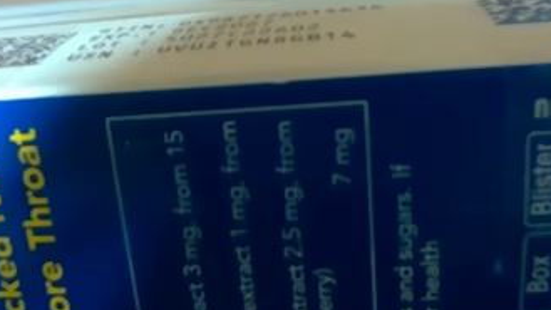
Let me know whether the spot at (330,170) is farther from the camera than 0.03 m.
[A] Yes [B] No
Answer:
[A] Yes
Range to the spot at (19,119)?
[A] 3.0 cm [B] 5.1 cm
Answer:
[B] 5.1 cm
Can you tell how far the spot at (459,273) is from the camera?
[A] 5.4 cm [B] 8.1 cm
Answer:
[A] 5.4 cm
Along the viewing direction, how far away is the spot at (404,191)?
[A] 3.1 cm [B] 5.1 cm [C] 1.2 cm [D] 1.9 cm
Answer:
[B] 5.1 cm
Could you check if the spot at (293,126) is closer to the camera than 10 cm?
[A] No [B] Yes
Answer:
[B] Yes
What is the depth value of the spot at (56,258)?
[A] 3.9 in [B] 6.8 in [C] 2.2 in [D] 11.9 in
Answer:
[C] 2.2 in
